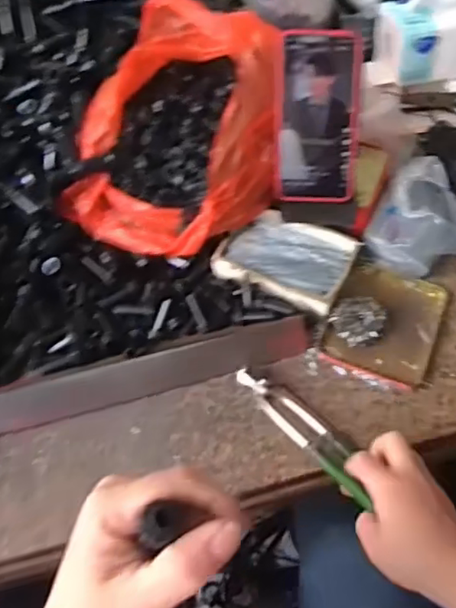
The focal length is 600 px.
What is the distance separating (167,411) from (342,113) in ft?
1.06

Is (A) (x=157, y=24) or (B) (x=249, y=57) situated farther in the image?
(A) (x=157, y=24)

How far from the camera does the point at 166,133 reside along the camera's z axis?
0.64 metres

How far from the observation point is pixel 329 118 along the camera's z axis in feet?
1.85

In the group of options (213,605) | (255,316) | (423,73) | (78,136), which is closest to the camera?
(255,316)

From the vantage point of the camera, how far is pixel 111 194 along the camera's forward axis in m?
0.62

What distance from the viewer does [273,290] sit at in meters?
0.59

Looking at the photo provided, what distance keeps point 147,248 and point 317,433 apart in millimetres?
238

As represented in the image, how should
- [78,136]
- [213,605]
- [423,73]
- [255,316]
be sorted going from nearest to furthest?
[255,316] → [78,136] → [423,73] → [213,605]

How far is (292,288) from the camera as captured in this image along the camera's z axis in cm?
58.7

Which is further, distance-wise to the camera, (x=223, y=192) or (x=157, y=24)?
(x=157, y=24)

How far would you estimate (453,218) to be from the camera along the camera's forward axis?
0.60 meters

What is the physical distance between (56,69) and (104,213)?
19.5cm

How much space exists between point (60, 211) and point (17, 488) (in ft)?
0.83

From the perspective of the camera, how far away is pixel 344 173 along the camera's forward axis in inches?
23.16

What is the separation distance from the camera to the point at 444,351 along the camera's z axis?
22.36 inches

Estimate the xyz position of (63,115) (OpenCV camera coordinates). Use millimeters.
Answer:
(-173, -202, 648)

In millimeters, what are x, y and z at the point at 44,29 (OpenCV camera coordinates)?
(-229, -347, 758)

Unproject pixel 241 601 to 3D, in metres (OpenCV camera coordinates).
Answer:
(0.030, 0.530, 1.151)

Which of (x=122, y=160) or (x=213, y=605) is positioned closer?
(x=122, y=160)

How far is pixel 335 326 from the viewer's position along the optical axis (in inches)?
22.84

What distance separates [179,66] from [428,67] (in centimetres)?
30.7

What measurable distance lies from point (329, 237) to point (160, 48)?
27.8cm
